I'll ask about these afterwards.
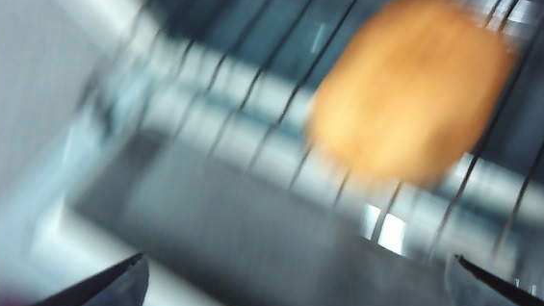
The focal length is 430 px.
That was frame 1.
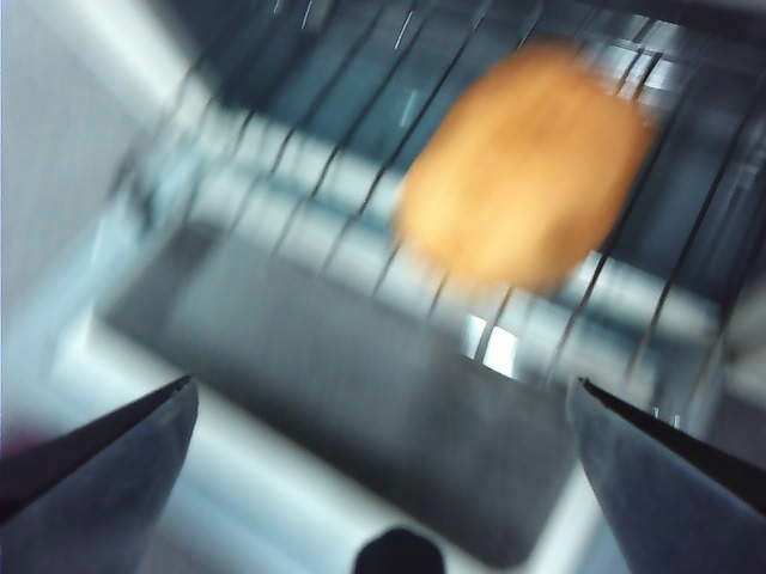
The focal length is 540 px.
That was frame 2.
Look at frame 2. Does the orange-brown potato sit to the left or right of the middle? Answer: right
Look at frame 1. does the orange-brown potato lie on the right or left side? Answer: right
